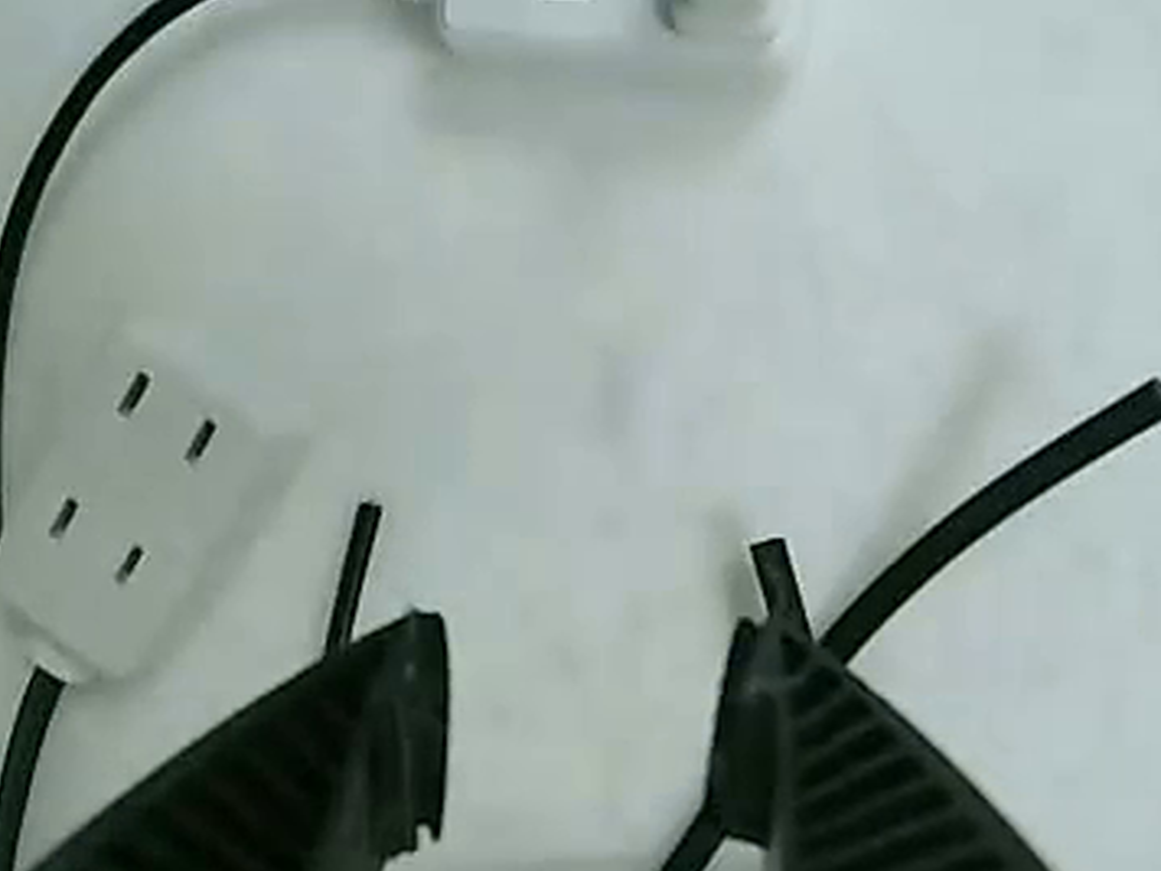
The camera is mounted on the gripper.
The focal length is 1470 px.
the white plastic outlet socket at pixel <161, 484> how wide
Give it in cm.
Approximately 3.1cm

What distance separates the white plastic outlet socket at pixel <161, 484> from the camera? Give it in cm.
Approximately 20.9cm

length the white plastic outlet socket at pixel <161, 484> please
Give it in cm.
Approximately 4.6cm

